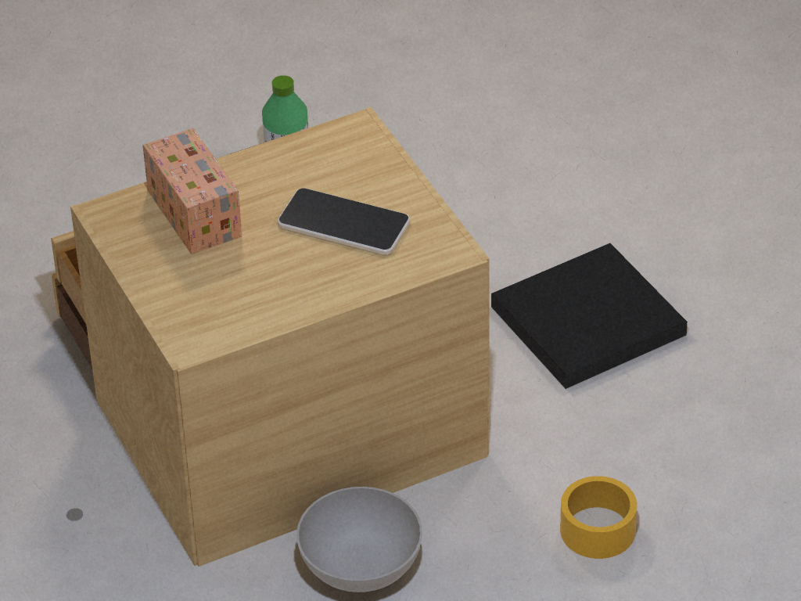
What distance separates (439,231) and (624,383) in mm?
417

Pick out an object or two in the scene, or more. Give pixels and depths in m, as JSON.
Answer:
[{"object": "coin", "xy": [74, 514], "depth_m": 3.465}]

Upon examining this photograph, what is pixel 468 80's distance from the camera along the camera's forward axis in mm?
4077

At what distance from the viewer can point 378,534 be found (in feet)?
11.218

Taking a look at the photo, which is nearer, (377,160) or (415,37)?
(377,160)

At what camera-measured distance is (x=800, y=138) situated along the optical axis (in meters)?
3.966

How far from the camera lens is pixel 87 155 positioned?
13.027ft

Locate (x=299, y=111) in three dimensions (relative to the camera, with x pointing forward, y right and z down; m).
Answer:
(3.832, -0.139, -0.260)

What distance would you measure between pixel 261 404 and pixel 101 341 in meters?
0.299

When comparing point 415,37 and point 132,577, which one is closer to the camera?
point 132,577

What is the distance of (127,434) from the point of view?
351.0cm

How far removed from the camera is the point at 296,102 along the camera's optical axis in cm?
382.8

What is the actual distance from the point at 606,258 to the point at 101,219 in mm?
748

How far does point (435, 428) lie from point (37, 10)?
1146 millimetres

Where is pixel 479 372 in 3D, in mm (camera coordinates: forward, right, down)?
(3414, 97, 88)

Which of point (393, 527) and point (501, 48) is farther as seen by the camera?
point (501, 48)

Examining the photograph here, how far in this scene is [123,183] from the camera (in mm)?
3924

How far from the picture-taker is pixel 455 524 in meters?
3.442
